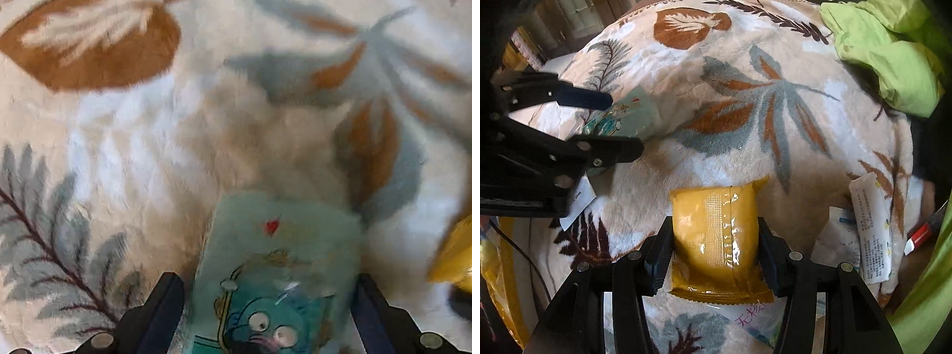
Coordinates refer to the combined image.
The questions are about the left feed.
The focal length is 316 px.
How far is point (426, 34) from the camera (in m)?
0.175
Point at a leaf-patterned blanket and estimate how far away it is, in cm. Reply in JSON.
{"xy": [128, 136], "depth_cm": 13.7}
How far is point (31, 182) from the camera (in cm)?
12.9
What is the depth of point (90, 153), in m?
0.134
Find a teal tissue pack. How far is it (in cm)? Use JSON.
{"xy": [276, 289], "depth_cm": 10.4}
